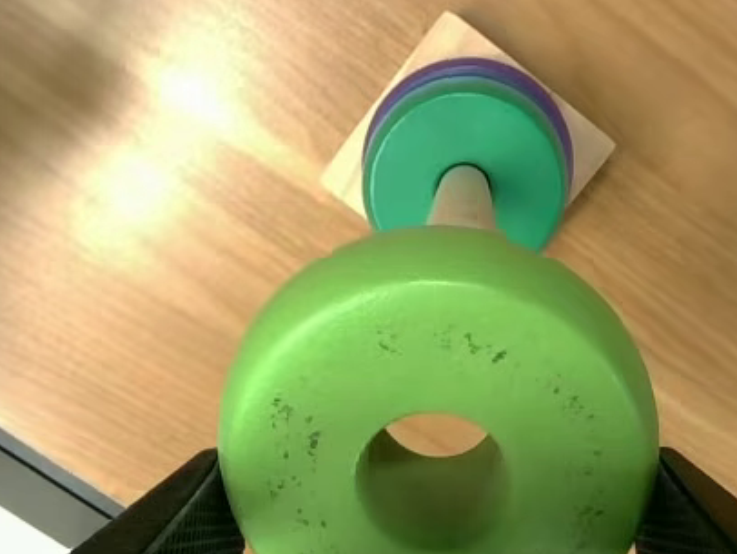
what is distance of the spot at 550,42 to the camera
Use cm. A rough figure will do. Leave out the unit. 27
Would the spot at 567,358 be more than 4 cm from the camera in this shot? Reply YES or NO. YES
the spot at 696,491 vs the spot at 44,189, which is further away spot at 44,189
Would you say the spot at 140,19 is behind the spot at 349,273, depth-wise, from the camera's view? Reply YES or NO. YES
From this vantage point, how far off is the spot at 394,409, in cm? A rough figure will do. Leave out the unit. 8
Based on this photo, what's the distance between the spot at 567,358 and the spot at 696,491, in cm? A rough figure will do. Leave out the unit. 2
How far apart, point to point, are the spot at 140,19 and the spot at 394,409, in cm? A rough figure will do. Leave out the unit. 26
